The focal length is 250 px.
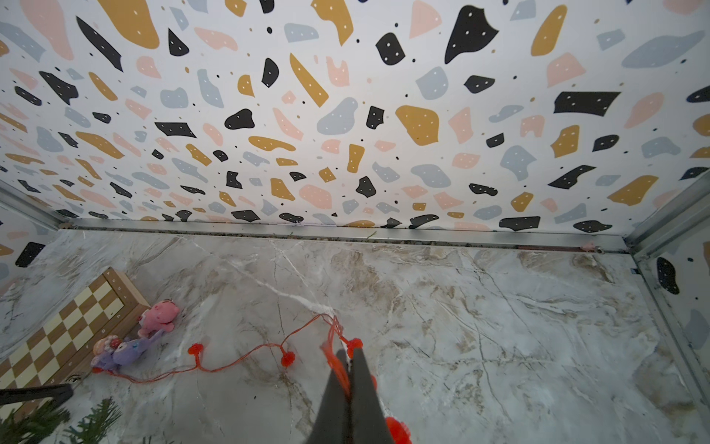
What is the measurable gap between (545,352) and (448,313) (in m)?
0.116

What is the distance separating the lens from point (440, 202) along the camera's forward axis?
0.399 m

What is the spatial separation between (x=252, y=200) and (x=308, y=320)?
9.21 inches

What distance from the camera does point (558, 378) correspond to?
29.2 centimetres

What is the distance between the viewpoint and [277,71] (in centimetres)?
27.7

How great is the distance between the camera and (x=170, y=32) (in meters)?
0.259

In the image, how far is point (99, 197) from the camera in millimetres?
534

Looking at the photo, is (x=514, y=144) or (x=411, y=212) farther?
(x=411, y=212)

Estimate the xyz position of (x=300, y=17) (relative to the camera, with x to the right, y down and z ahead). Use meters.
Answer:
(-0.046, -0.178, 0.233)

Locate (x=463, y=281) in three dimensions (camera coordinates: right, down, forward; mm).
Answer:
(171, 84, 371)

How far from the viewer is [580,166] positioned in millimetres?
310

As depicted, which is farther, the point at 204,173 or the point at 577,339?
the point at 204,173

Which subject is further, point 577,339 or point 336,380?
point 577,339

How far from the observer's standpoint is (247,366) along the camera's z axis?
1.166 ft

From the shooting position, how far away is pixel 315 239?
46.2 cm

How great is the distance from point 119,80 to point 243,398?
0.414 metres

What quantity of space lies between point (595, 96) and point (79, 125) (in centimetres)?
67.1
